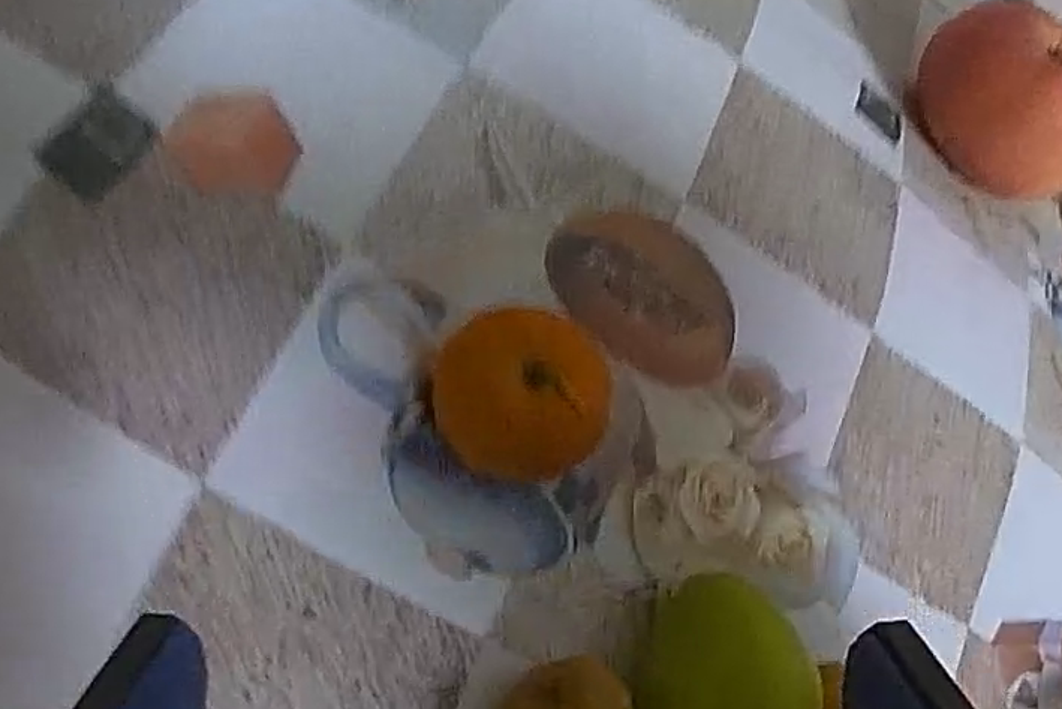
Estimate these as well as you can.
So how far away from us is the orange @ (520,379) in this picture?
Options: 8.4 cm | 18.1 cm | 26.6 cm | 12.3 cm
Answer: 18.1 cm
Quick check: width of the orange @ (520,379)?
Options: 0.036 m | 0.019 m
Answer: 0.036 m
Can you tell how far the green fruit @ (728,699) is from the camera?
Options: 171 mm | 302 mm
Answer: 171 mm
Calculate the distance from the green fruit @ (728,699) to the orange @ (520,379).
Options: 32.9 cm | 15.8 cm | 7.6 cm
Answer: 7.6 cm
